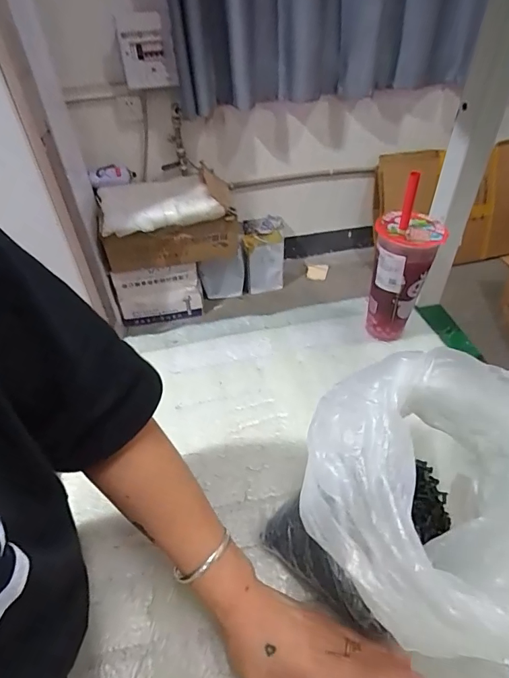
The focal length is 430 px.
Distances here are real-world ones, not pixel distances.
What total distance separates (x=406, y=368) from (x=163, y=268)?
1.490 m

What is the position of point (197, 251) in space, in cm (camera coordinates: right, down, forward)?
(-21.7, -33.3, 164.5)

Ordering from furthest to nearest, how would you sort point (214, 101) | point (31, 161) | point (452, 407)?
point (214, 101) > point (31, 161) > point (452, 407)

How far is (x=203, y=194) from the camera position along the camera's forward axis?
5.218ft

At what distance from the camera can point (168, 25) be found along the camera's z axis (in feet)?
4.146

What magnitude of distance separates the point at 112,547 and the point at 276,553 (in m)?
0.173

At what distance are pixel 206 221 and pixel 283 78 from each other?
1.766 ft

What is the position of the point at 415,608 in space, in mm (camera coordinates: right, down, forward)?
(85, 143, 228)

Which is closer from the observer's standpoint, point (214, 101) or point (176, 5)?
point (176, 5)

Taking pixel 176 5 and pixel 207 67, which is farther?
pixel 207 67

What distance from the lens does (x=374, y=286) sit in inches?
23.90

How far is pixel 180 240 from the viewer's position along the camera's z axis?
5.293ft

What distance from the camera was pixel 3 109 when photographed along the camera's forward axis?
104.4 cm

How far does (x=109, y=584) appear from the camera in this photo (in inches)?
16.89

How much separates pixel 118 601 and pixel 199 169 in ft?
5.098

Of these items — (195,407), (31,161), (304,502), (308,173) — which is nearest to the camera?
(304,502)

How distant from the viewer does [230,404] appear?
0.583 m

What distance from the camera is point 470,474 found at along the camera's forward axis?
1.505 feet

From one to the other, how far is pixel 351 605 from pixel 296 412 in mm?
236

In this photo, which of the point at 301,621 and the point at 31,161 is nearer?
the point at 301,621

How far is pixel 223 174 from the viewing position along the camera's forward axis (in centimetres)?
176.4

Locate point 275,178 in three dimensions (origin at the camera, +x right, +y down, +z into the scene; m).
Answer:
(0.089, -0.675, 1.809)

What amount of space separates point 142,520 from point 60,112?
149.5cm
